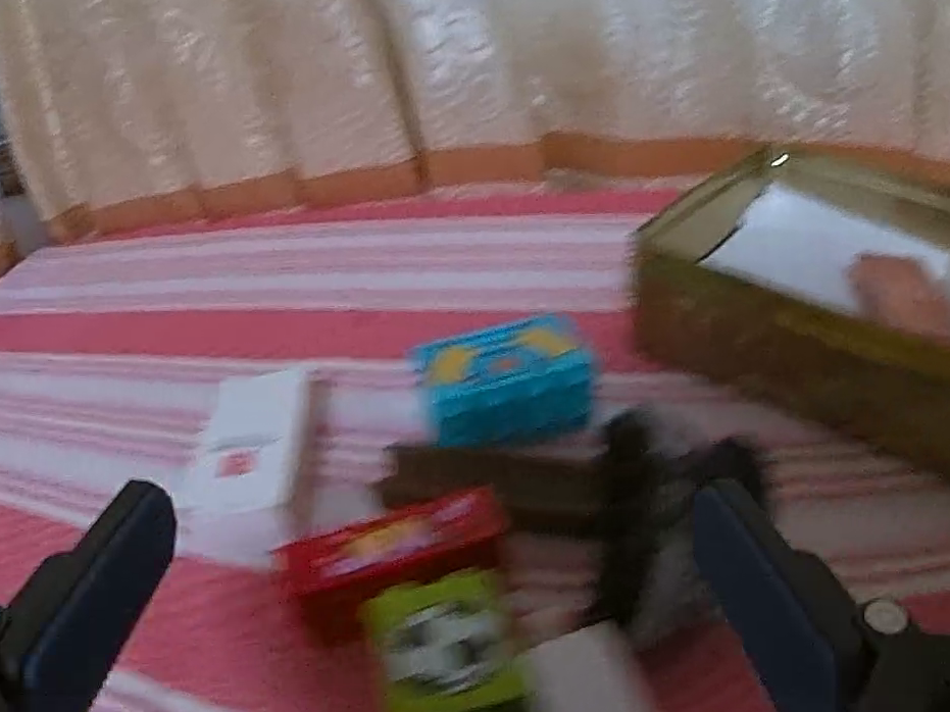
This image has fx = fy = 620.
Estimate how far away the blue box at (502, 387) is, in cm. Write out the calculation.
Actual size ≈ 6.4 cm
Endpoints: (425, 407), (594, 365)
Size in the image = √((594 − 425)² + (407 − 365)²) = 174 px
Depth = focal length × actual size / size in the image = 620 × 6.4 / 174 = 22.8 cm
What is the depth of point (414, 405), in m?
0.262
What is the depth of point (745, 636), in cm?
7.9
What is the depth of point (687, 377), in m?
0.252
